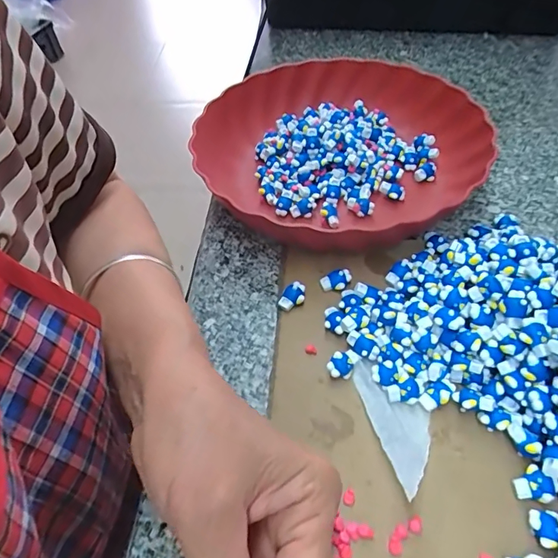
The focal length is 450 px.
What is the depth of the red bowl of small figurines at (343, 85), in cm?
40.2
